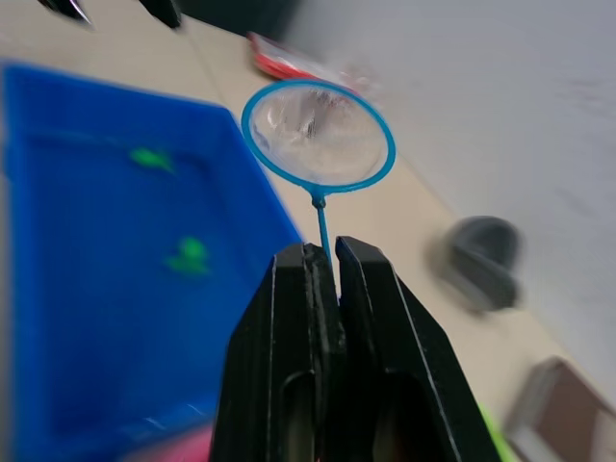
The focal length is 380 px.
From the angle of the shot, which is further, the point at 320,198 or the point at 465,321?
the point at 465,321

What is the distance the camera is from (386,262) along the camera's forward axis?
0.248 ft

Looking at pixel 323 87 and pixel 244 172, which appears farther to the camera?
pixel 244 172

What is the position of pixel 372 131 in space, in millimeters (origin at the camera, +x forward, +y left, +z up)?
(188, -32, 48)

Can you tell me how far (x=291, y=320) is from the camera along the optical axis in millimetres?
63

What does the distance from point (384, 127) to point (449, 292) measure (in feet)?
1.197

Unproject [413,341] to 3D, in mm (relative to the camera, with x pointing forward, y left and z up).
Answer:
(62, -17, -19)

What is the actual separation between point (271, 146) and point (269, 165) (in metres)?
0.011

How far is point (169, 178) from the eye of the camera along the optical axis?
14.57 inches

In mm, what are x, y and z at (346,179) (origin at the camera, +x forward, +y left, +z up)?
(170, -17, 22)

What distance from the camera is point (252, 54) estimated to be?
0.778 metres

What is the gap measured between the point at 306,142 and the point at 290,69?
61.1 centimetres

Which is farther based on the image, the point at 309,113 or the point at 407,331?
the point at 309,113

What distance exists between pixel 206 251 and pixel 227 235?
0.033 m

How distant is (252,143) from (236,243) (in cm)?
19.4

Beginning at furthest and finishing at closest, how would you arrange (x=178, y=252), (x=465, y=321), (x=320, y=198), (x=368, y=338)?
(x=465, y=321) > (x=178, y=252) > (x=320, y=198) > (x=368, y=338)

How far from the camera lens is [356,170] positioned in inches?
6.85

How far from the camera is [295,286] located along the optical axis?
69 mm

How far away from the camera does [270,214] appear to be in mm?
316

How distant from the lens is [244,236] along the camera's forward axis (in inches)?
13.51

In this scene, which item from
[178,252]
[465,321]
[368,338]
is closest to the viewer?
[368,338]

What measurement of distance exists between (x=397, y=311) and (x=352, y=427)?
21mm

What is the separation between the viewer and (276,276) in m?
0.071
